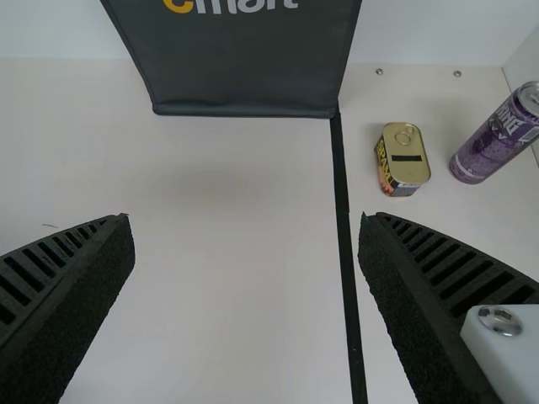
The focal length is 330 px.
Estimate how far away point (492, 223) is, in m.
0.466
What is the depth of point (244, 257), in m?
0.441
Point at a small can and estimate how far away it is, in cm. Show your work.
Location: (401, 156)
Opposite edges: (397, 123), (407, 195)
Apparent size = sqrt((407 - 397)^2 + (195 - 123)^2) = 73 px
Real size ≈ 10.9 cm
Distance = focal length * real size / apparent size = 330 * 10.9 / 73 = 49.3 cm
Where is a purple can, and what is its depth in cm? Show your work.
Location: (509, 130)
Opposite edges: (488, 120), (520, 152)
Apparent size = sqrt((520 - 488)^2 + (152 - 120)^2) = 45 px
Real size ≈ 5.6 cm
Distance = focal length * real size / apparent size = 330 * 5.6 / 45 = 41.1 cm
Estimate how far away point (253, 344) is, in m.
0.395
